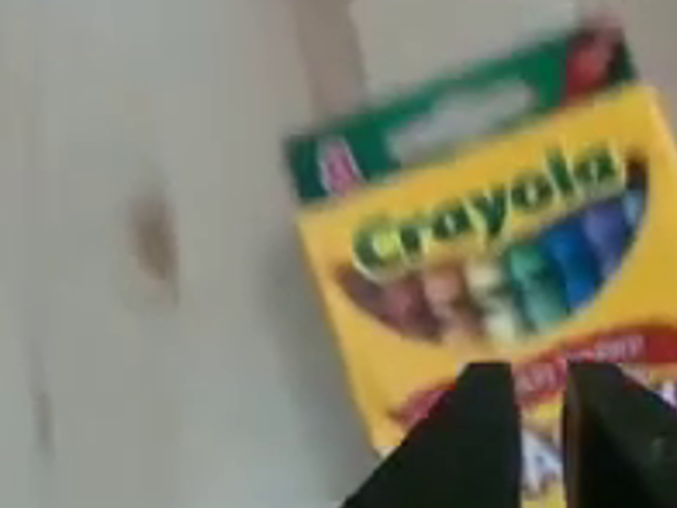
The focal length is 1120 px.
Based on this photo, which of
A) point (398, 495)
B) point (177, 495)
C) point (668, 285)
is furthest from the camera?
point (177, 495)

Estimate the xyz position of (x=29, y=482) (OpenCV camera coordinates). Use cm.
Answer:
(-5.9, 4.4, 22.4)

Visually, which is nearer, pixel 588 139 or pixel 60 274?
pixel 588 139

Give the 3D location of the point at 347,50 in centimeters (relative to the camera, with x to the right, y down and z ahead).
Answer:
(0.2, -4.1, 22.9)

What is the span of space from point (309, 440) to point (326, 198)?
0.047 meters

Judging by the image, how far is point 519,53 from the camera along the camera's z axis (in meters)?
0.221

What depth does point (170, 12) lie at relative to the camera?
239mm

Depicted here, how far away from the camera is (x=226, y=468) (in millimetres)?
217

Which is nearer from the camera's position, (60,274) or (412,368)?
(412,368)

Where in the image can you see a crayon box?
(526, 357)

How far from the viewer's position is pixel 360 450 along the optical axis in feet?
0.695

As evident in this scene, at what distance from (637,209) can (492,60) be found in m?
0.044

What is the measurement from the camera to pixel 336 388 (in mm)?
215

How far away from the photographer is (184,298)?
0.739 feet

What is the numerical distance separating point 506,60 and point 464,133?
0.056 feet

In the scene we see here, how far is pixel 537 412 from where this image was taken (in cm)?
19.6

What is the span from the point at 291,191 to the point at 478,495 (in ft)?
0.500

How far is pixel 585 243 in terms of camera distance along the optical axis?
0.200 metres
